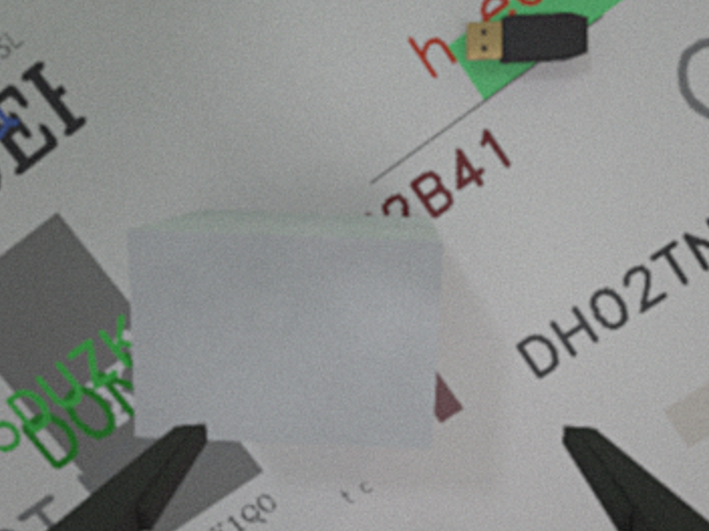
1. Quick one: depth of pixel (327,449)?
(a) 13.5 cm (b) 25.9 cm
b
2. What distance separates the plug at (528,39) from the camera?
(a) 9.3 cm (b) 14.3 cm (c) 21.9 cm (d) 6.0 cm
c
3. Would you say pixel (560,55) or pixel (484,457) is farther from the camera?
(a) pixel (484,457) (b) pixel (560,55)
a
4. Along the viewing direction, how far away is pixel (95,83)?
(a) 36.0 cm (b) 24.0 cm
b
5. Camera distance of pixel (317,155)?
(a) 43.4 cm (b) 24.0 cm (c) 13.2 cm
b
